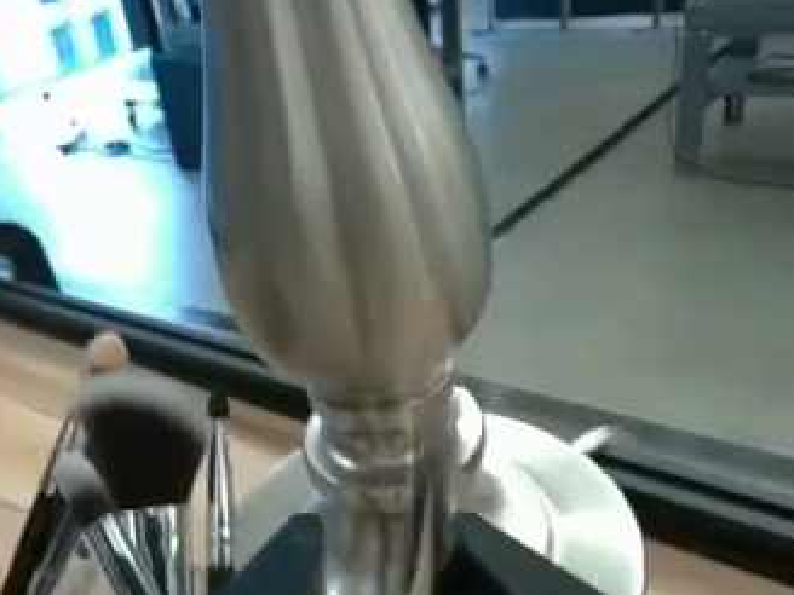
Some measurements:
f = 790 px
[request] Quick one: gripper-relative move to the silvery lamp stem seen at (352, 211), all three components?
A: left by 0 inches; down by 2 inches; forward by 2 inches B: left by 0 inches; up by 2 inches; forward by 2 inches
[reply] B: left by 0 inches; up by 2 inches; forward by 2 inches
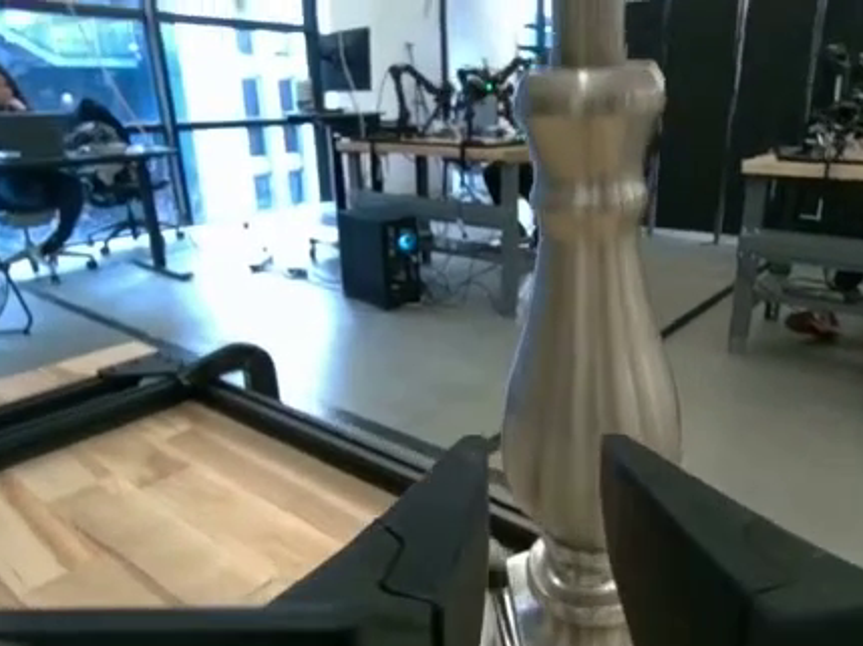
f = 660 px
[request] Quick one: gripper-relative move to the lamp stem seen at (588, 302), all three components? A rough figure will do.
[reply] right by 1 inch; up by 0 inches; forward by 3 inches
